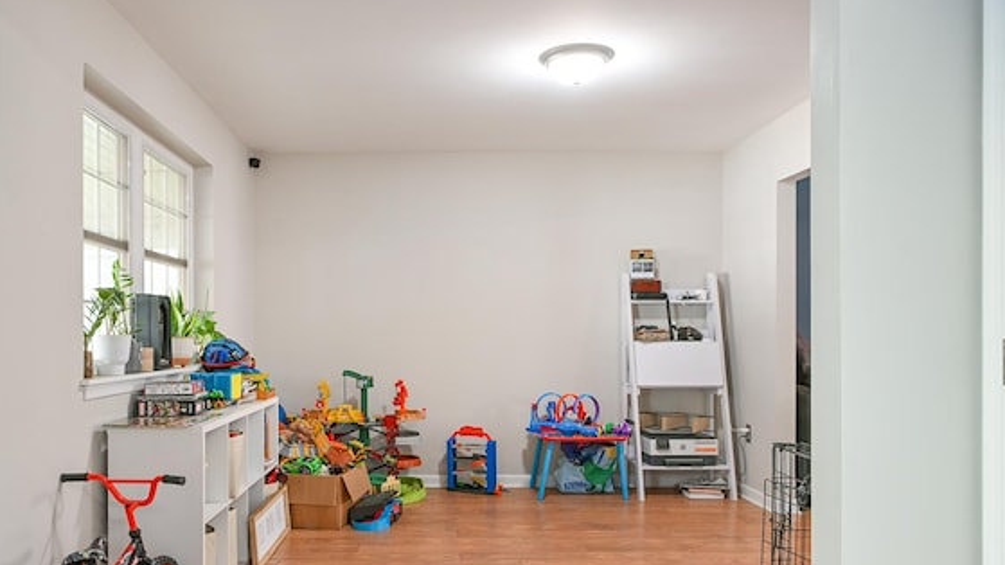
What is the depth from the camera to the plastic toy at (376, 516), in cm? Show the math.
Edges: (353, 508), (401, 508)
Actual span across the line of sight ≈ 28.9 cm
Span in the image = 401 − 353 = 48 px
Focal length ≈ 790 px
Depth = focal length × actual span / span in the image = 790 × 28.9 / 48 = 475.6 cm
